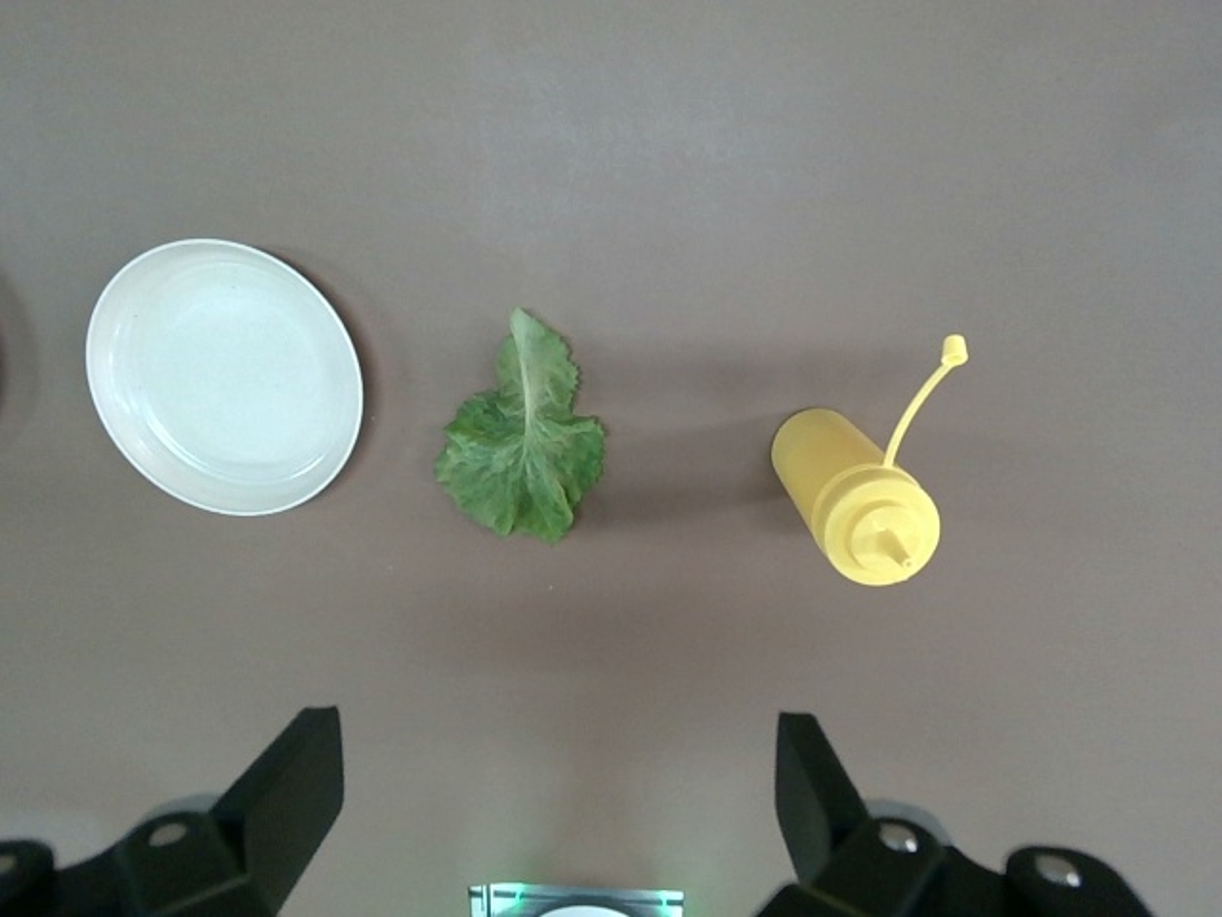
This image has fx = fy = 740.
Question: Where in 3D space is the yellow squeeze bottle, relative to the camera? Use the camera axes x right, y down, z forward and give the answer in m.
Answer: (0.105, 0.022, 0.309)

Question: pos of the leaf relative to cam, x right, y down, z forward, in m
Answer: (-0.069, -0.002, 0.538)

